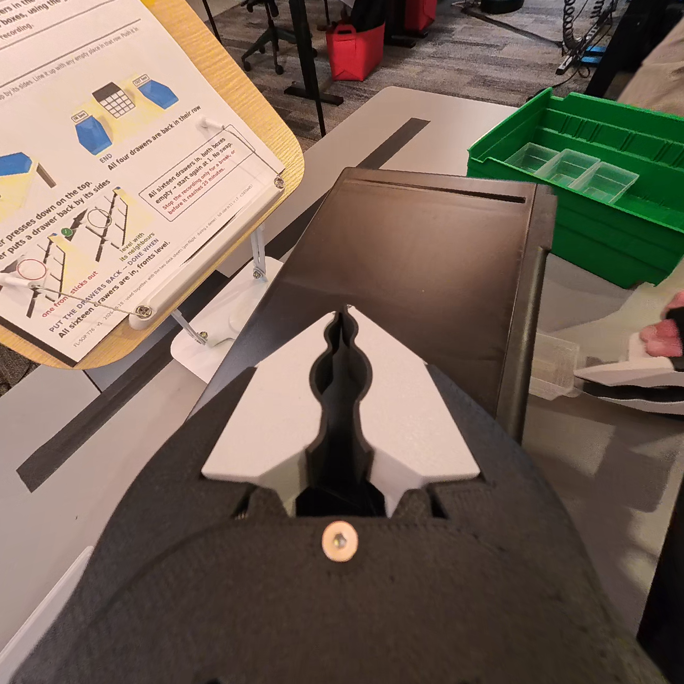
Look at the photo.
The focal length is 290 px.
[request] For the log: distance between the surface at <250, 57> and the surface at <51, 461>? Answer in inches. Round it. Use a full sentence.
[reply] Taking depth into account, the surface at <250, 57> and the surface at <51, 461> are 151 inches apart.
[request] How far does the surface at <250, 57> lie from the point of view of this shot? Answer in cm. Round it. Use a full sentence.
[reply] The surface at <250, 57> is at a depth of 280 centimeters.
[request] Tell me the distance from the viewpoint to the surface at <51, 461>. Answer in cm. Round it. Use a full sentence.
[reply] The distance between the lens and the surface at <51, 461> is 38 centimeters.
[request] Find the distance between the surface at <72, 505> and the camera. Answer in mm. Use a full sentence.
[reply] The range from the camera to the surface at <72, 505> is 351 millimeters.
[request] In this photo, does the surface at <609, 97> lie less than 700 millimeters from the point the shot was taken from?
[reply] No.
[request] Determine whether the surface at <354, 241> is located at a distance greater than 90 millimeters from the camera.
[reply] Yes.
